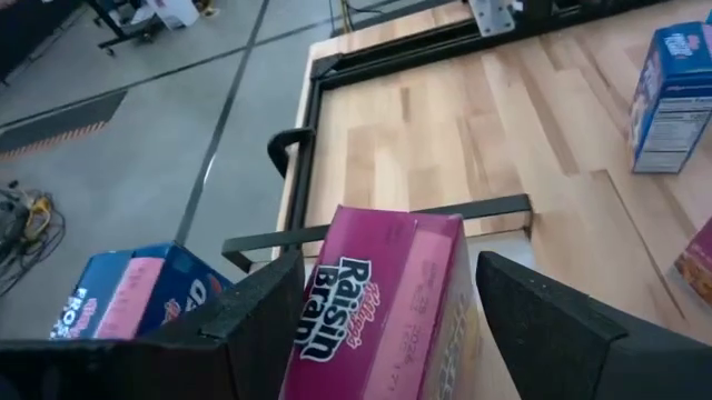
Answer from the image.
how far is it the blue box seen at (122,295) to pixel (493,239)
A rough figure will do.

Around 8 in.

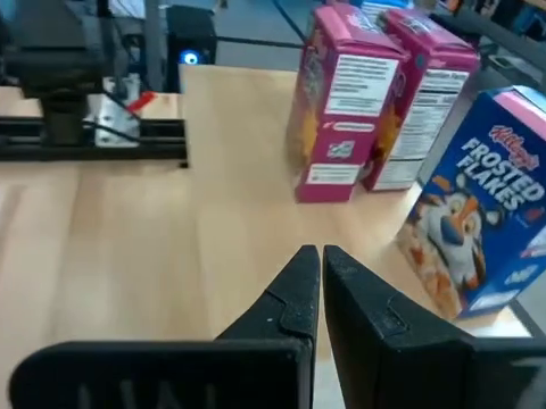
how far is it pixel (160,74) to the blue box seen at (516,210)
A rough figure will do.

Around 61 in.

